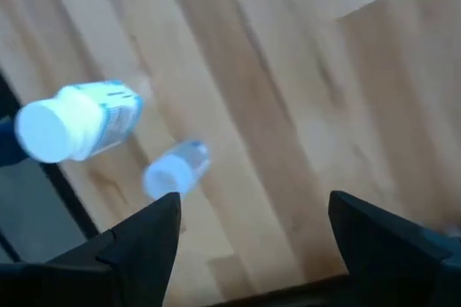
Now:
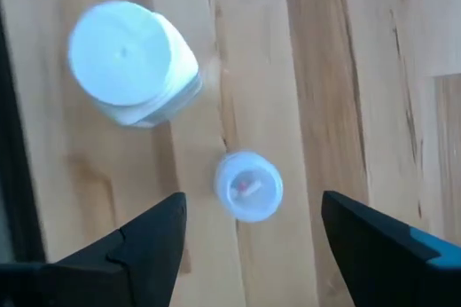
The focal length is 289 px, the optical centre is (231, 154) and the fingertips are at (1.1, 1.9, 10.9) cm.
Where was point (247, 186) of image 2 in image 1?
[198, 165]
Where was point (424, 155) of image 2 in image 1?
[347, 100]
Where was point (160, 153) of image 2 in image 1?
[136, 156]
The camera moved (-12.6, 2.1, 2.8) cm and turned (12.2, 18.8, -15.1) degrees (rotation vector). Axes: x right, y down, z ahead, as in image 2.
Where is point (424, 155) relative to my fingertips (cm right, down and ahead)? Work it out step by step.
Match in image 1: (347, 100)
Lens distortion: small
With the camera's turn undone = (347, 100) rotated by (-12.2, -18.8, 15.1) degrees = (248, 181)
Disparity in x = 248 − 424 = -176 px
Pixels from centre = 248 − 231 = 17 px
Depth = (focal length × move right − pixels from centre × move ahead) ÷ disparity = (289 × (-12.6) − 17 × 2.8) ÷ (-176) = (-3641.4 − 47.6) ÷ (-176) = -3689 ÷ (-176) = 21.0 cm
Right of the camera ≈ 14.2 cm
Down from the camera ≈ 0.1 cm
Offset = (right, down, depth) − fingertips = (14.2, 0.1, 21.0) − (1.1, 1.9, 10.9) = (13.1, -1.8, 10.1) cm
Between the fingers? no
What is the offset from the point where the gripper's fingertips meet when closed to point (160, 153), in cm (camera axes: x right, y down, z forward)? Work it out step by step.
Match in image 1: (136, 156)
Lens distortion: small
With the camera's turn undone = (136, 156) rotated by (-12.2, -18.8, 15.1) degrees = (6, 180)
Disparity in x = 6 − 160 = -154 px
Pixels from centre = 6 − 231 = -225 px
Depth = (focal length × move right − pixels from centre × move ahead) ÷ disparity = (289 × (-12.6) − (-225) × 2.8) ÷ (-154) = (-3641.4 − (-630)) ÷ (-154) = -3011.4 ÷ (-154) = 19.6 cm
Right of the camera = (x − centre x) × depth ÷ focal length = (160 − 231) × 19.6 ÷ 289 = -4.8 cm
Down from the camera = (y − centre y) × depth ÷ focal length = (153 − 154) × 19.6 ÷ 289 = -0.1 cm
Offset = (right, down, depth) − fingertips = (-4.8, -0.1, 19.6) − (1.1, 1.9, 10.9) = (-5.9, -2.0, 8.7) cm
Between the fingers? no
